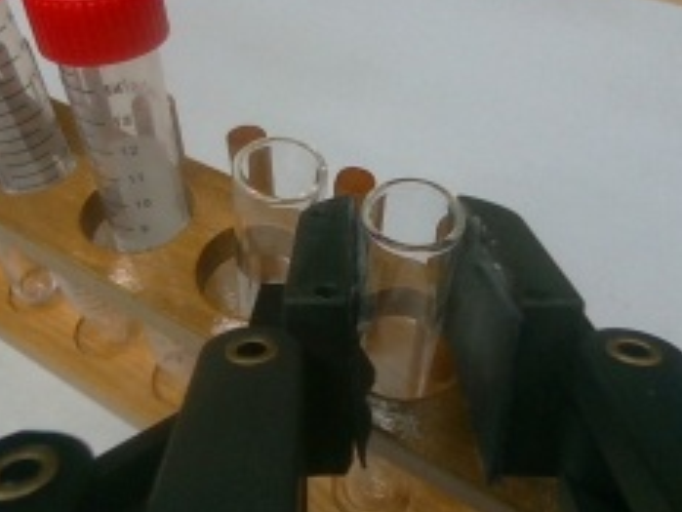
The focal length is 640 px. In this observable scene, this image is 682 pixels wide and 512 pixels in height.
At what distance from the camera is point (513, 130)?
26.8 cm

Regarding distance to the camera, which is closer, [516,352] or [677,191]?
[516,352]

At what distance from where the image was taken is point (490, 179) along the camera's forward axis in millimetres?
251

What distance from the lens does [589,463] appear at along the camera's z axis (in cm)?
7.1

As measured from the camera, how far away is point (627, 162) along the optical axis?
256 mm

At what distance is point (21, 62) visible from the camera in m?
0.120

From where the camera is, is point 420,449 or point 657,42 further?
point 657,42

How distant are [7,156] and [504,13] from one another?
10.75 inches

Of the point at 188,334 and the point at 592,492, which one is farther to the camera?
the point at 188,334

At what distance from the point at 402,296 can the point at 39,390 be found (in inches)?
6.02

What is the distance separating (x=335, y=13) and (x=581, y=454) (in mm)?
296

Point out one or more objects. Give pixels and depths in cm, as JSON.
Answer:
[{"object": "wooden rack", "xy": [159, 279], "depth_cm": 11.6}, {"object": "white counter", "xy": [662, 147], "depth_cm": 26.1}]

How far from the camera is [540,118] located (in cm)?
27.4

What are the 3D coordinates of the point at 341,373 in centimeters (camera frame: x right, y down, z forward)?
(0.0, 1.4, 7.9)

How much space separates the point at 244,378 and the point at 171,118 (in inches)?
2.57

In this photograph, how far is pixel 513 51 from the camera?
0.999 ft

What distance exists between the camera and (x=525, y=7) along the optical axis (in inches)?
12.96

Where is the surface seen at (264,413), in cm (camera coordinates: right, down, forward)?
(-0.7, 1.5, 6.2)
